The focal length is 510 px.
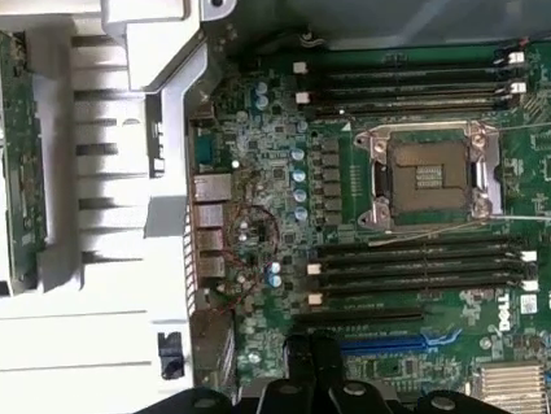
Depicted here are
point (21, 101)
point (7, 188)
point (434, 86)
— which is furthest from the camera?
point (434, 86)

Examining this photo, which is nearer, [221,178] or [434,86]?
[221,178]

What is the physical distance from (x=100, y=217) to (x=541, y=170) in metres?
0.321

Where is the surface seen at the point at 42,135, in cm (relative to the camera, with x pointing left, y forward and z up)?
(16.6, 36.0, 5.1)

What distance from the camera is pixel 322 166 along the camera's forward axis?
359mm

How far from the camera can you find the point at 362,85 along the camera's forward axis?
355 mm

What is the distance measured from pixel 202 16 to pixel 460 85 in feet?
0.712

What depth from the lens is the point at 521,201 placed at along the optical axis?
0.362m

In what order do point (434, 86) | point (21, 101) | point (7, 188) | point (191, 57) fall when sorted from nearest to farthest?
point (191, 57), point (7, 188), point (21, 101), point (434, 86)

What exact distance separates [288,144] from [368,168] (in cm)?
5.9

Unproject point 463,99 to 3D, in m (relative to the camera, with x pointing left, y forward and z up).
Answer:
(-0.132, 0.357, 0.076)

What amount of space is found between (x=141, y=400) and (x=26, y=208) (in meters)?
0.166

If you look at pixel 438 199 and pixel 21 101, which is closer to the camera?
pixel 21 101

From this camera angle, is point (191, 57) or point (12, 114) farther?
point (12, 114)

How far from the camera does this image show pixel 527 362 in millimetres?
364

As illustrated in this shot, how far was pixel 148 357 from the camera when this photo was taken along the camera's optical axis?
38.1 centimetres

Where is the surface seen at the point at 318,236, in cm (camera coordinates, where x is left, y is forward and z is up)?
(-3.0, 36.2, -2.1)

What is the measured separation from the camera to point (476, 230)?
1.187 ft

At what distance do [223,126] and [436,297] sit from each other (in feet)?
0.636

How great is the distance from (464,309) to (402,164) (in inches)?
4.46

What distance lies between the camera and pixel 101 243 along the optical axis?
0.378 meters

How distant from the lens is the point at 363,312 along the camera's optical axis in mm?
362

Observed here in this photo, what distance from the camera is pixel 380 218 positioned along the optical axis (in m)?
0.357
